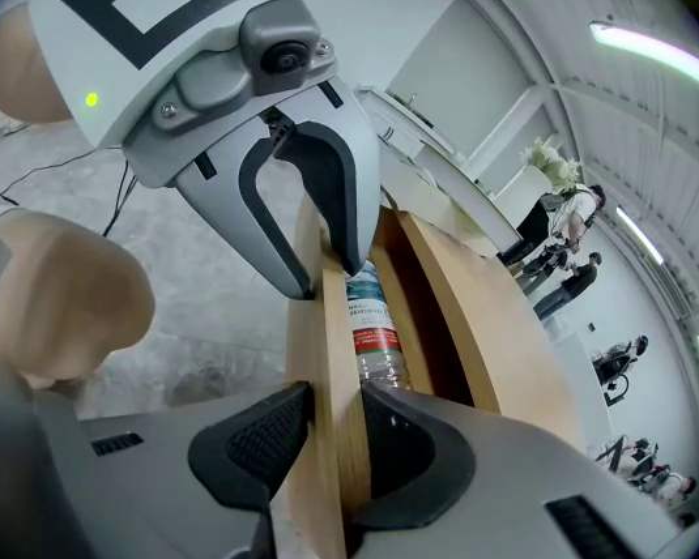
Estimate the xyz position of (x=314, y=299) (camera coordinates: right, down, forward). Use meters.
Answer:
(-0.023, 0.013, 0.129)

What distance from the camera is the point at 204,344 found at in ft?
1.30

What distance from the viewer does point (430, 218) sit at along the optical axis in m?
0.22

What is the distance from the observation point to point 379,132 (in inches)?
60.13

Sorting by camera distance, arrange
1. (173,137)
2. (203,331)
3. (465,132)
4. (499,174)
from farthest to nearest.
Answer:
(499,174)
(465,132)
(203,331)
(173,137)

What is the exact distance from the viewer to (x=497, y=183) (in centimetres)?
269.9

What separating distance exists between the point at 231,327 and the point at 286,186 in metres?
0.93

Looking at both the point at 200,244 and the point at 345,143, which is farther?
the point at 200,244

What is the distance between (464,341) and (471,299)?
1.85 inches

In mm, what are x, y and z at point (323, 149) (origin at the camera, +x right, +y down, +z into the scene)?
(-14, -73, 99)

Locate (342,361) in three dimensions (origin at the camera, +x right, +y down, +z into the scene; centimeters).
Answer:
(-0.3, 4.5, 10.3)

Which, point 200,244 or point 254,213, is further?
point 200,244

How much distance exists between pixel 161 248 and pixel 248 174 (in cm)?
65.2

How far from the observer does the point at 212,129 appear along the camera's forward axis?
0.07 meters

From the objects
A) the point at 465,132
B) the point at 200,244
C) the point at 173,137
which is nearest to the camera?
the point at 173,137

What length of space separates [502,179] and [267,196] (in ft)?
11.77

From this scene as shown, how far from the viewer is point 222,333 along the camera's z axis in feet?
1.43

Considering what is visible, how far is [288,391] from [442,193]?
0.744 feet

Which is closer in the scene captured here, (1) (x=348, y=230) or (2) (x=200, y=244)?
(1) (x=348, y=230)

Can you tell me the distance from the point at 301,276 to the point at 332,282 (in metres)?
0.02

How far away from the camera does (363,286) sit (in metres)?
0.15

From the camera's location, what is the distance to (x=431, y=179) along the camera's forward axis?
0.18m

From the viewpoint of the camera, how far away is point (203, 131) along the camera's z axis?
6.5cm
